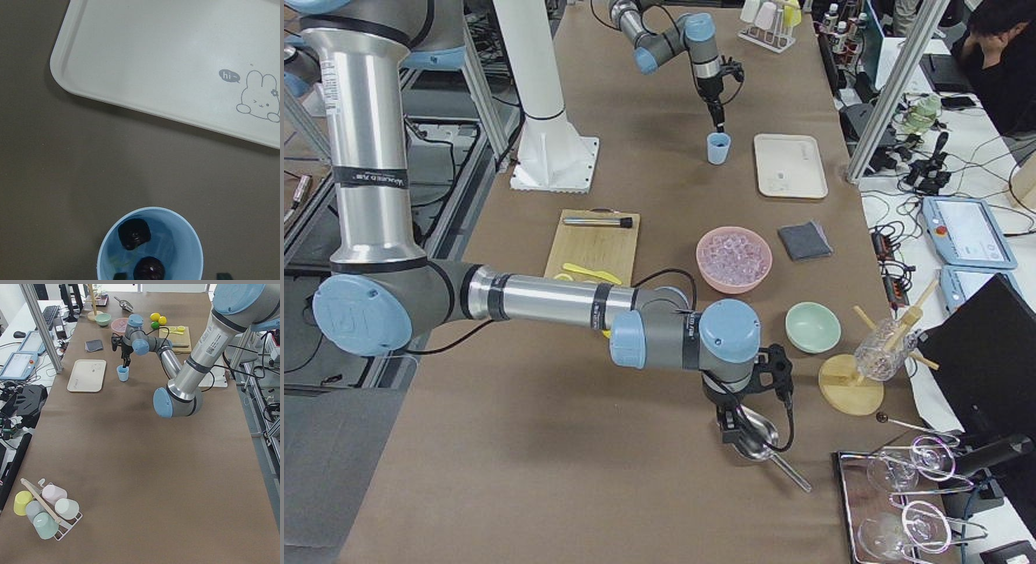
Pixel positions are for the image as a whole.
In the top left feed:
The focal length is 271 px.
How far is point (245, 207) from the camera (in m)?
0.302
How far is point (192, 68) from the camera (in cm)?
32.7
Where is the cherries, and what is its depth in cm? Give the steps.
Pixel: (135, 234)
Opposite edges: (120, 240), (148, 226)
Span in pixels = √((148 − 120)² + (240 − 226)²) = 31 px
Real span ≈ 2.8 cm
Distance = focal length × real span / span in pixels = 271 × 2.8 / 31 = 24.5 cm
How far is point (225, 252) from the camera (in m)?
0.286
